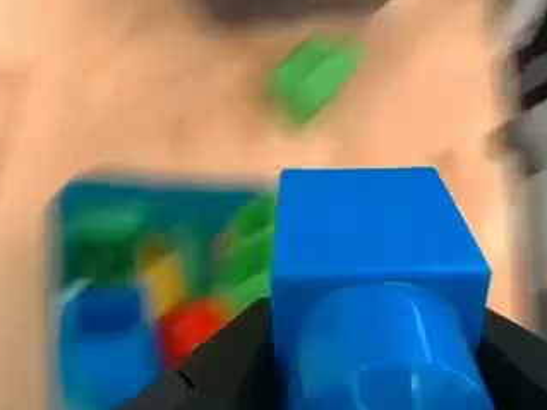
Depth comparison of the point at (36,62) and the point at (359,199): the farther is the point at (36,62).
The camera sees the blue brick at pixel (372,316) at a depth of 78 mm.
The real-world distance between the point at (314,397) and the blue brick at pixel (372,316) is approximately 14 mm.
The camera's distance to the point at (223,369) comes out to 74 mm.
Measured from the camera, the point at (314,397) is 73 mm away.
